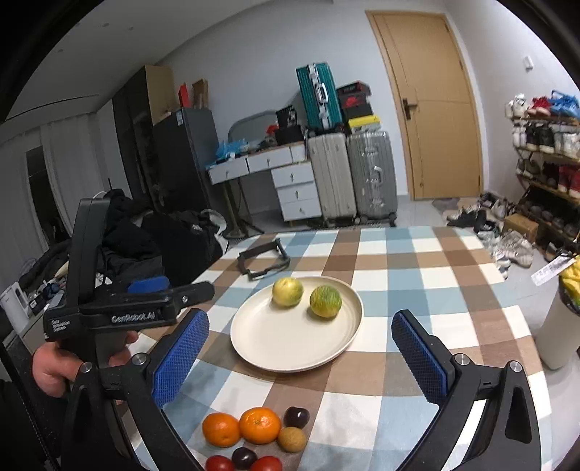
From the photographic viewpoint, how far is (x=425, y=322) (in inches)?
11.02

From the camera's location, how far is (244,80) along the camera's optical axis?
2.052 meters

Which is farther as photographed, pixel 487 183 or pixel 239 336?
pixel 487 183

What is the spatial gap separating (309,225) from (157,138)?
2.052 metres

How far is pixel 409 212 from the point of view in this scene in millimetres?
2185

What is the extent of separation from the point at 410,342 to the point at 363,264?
1.279 ft

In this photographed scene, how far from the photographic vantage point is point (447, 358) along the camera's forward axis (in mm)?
64

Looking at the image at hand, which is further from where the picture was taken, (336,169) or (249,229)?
(249,229)

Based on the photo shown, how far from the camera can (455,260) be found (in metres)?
0.387

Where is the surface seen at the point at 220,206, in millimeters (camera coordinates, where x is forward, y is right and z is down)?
(2299, -874, -487)

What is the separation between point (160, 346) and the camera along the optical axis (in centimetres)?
7.1

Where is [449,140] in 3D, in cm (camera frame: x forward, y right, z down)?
(201.6, 180.8, -135.0)

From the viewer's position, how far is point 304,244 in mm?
622

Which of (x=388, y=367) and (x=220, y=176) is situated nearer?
(x=388, y=367)

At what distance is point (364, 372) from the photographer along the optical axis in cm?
23.8

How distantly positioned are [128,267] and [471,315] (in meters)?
0.961

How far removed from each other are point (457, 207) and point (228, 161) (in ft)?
8.234

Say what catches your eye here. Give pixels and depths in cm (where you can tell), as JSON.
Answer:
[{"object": "white bin", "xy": [559, 333]}, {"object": "dark plum", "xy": [297, 416], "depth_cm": 18.5}, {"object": "cream plate", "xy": [282, 340], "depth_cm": 31.5}, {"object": "brownish fruit", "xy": [292, 438], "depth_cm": 15.7}]
